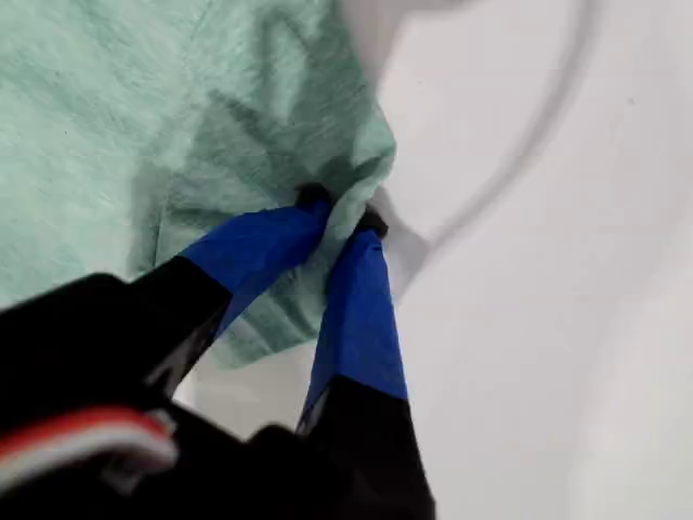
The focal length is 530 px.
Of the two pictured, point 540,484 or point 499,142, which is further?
point 540,484

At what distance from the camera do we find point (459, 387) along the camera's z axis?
20.0 cm

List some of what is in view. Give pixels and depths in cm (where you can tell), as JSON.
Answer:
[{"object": "table", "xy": [541, 272], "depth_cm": 16.7}, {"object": "tshirt", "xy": [109, 108]}]

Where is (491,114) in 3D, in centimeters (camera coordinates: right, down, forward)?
(4.0, -4.0, 14.5)

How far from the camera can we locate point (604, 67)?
0.13 meters

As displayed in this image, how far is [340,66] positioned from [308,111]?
1.4 centimetres

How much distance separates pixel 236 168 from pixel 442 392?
116 millimetres

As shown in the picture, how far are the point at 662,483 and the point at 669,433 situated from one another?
1.07 inches

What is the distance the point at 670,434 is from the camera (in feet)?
0.62

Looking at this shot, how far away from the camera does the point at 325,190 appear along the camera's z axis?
5.83 inches

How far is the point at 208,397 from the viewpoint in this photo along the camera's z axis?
237 mm

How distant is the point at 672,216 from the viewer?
5.87 inches

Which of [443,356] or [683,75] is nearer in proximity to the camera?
[683,75]

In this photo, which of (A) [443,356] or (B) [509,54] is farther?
(A) [443,356]

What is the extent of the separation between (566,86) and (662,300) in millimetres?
75

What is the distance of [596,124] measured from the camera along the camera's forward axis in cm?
14.1

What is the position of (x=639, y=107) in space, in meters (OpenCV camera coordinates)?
(0.075, -0.039, 0.136)

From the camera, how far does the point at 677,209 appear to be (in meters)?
0.15
